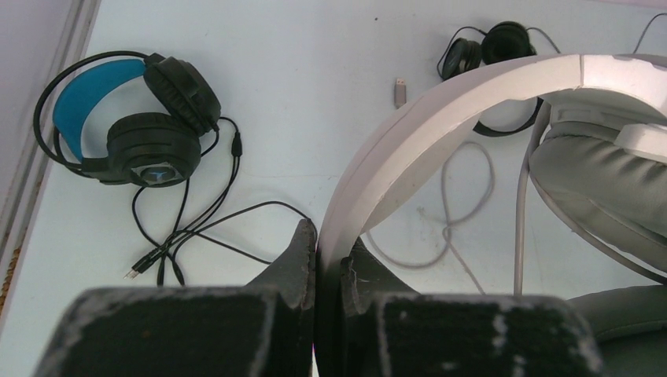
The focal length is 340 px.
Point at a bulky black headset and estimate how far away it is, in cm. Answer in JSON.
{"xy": [153, 148], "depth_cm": 36.6}
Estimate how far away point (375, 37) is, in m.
0.558
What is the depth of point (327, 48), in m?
0.541
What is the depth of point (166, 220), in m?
0.437
